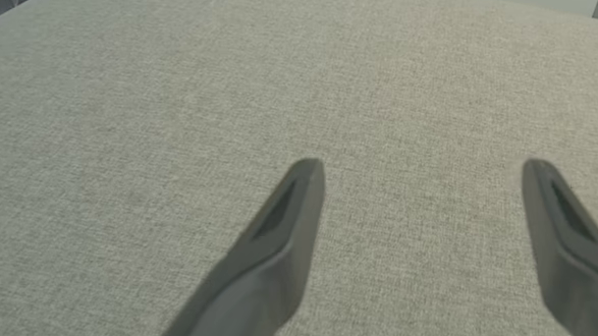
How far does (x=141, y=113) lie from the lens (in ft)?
0.91

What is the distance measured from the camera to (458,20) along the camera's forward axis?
0.37m

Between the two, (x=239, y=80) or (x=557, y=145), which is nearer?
(x=557, y=145)

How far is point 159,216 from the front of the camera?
0.751 ft

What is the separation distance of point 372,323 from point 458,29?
0.25 m

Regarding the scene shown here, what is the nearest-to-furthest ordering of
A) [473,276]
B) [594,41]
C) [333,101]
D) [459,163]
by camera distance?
[473,276]
[459,163]
[333,101]
[594,41]

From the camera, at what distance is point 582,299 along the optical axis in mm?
75

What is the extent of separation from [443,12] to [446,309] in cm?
26.8

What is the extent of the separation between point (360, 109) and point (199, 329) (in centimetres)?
21.5

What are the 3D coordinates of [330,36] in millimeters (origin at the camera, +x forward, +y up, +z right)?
(340, 89, 22)

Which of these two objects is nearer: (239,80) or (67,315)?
(67,315)

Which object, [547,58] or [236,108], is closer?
[236,108]

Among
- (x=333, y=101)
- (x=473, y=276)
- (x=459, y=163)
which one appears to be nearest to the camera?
(x=473, y=276)

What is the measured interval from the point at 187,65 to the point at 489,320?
221 millimetres

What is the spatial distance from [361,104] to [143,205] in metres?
0.12

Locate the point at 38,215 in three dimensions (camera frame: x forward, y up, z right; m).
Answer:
(0.233, -0.020, -0.106)

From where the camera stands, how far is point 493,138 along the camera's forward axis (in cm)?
25.7

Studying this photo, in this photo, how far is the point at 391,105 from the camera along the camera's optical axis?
0.28 metres

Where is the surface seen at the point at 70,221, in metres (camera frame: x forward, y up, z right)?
(0.230, -0.022, -0.092)

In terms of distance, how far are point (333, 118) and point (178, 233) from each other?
0.327ft

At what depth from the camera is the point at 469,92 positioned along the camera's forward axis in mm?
290

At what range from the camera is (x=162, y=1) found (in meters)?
0.38

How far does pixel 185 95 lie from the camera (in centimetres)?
28.9
